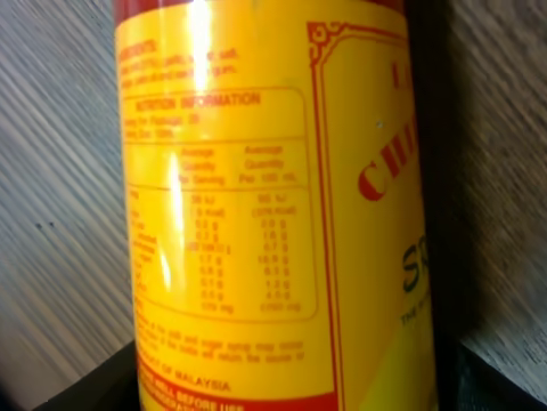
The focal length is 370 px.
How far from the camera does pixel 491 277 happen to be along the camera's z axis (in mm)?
80

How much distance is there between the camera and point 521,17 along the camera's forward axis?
0.062 meters

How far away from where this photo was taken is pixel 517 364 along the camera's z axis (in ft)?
0.277

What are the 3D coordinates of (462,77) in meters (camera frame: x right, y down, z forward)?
(0.037, -0.025, 0.070)

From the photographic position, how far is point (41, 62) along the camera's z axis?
0.407 ft

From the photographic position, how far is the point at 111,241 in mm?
140

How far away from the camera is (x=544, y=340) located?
0.261 feet

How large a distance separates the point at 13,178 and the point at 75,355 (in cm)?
8.9

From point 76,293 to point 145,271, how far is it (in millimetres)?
121

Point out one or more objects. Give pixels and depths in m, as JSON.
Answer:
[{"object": "nutrition panel", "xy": [218, 206], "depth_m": 0.056}]

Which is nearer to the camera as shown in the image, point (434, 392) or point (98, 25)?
point (434, 392)

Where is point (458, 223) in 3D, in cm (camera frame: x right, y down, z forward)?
(4.2, 0.4, 8.0)

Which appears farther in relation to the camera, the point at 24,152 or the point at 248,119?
the point at 24,152

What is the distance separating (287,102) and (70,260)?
140mm

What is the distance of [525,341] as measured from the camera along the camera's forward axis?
0.082 meters

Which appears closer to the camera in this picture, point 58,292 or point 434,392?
point 434,392

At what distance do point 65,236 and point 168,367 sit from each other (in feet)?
0.371

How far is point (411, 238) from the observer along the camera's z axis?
6.1 cm
